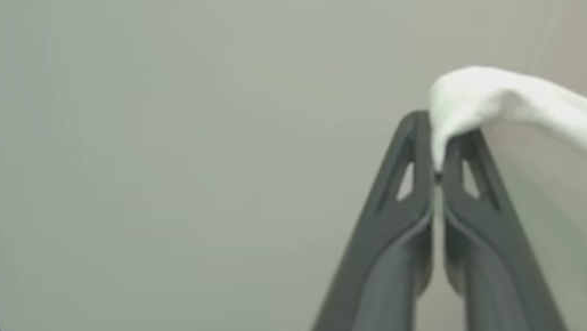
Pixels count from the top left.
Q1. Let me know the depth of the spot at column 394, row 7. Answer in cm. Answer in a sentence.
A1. The camera sees the spot at column 394, row 7 at a depth of 25.9 cm.

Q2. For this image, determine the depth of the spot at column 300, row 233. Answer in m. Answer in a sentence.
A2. The spot at column 300, row 233 is at a depth of 0.332 m.

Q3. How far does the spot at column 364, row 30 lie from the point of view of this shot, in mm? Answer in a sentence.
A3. The spot at column 364, row 30 lies at roughly 267 mm from the camera.

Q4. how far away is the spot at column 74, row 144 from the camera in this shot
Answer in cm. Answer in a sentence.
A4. The camera sees the spot at column 74, row 144 at a depth of 32.9 cm.

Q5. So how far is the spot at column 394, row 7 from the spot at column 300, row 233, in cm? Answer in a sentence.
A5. Measured in 3D, the distance from the spot at column 394, row 7 to the spot at column 300, row 233 is 14.2 cm.

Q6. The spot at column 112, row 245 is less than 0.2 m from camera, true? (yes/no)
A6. No.

